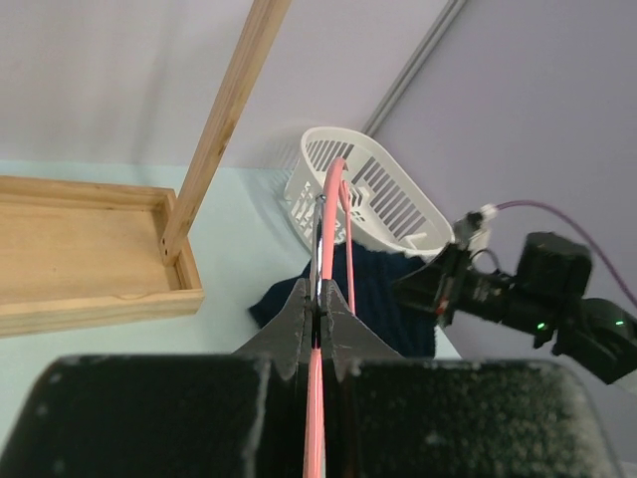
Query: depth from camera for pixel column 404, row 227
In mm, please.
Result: approximately 1004 millimeters
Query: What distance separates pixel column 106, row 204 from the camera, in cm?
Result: approximately 65.4 centimeters
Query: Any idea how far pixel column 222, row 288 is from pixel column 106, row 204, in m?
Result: approximately 0.241 meters
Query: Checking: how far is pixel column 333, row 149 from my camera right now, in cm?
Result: approximately 102.0 centimeters
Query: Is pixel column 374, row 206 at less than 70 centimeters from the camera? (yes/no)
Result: no
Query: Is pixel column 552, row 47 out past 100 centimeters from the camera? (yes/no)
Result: no
